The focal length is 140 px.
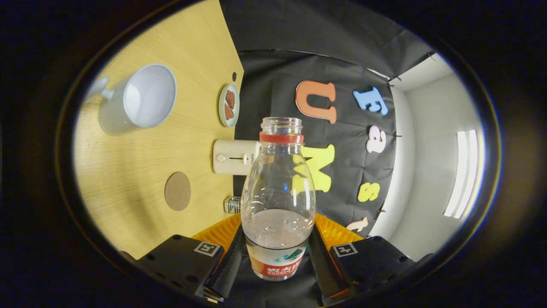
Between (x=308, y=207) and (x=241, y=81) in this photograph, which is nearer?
(x=308, y=207)

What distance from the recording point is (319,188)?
0.911 m

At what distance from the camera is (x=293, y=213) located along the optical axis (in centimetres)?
8.9

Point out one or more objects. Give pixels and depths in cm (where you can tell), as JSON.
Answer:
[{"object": "round brown coaster", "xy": [177, 191], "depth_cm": 24.3}, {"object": "clear plastic bottle", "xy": [277, 201]}, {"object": "wooden table", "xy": [128, 179]}, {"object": "white cup", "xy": [139, 98]}, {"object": "small plate", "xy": [228, 105], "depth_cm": 52.2}]

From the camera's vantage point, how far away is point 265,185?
92 millimetres

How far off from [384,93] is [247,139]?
4.529ft

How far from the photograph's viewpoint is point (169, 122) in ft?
0.690

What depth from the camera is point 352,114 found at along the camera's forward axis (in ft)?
2.933

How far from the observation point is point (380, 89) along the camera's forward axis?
898 mm

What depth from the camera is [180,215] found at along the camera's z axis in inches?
9.34

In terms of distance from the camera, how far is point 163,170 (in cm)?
20.0

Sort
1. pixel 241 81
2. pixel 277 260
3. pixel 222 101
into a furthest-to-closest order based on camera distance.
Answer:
pixel 241 81, pixel 222 101, pixel 277 260

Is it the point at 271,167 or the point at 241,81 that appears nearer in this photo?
the point at 271,167

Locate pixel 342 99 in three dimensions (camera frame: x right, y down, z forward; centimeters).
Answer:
(47.8, -50.6, 86.3)

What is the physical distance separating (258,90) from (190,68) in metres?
0.605

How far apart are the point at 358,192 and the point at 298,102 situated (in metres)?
0.919

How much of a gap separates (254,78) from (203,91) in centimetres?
58.0

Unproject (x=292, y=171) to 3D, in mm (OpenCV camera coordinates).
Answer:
(11, 9, 94)
